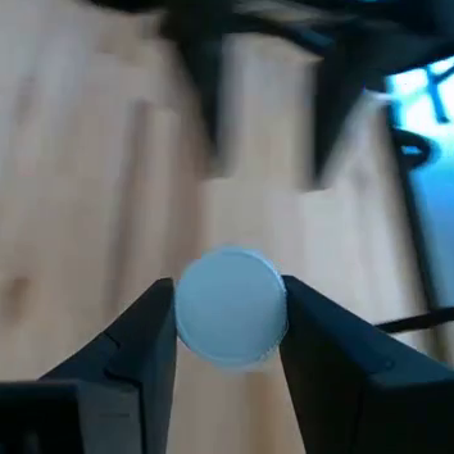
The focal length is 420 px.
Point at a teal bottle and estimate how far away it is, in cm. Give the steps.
Position in the image: (231, 307)
Endpoints: (228, 246), (233, 368)
Size in pixels = √((233 − 228)² + (368 − 246)²) = 122 px
Real size ≈ 2.7 cm
Depth = focal length × real size ÷ size in pixels = 420 × 2.7 ÷ 122 = 9.3 cm
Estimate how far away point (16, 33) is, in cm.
37.5
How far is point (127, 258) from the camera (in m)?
0.34
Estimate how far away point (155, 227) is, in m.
0.37
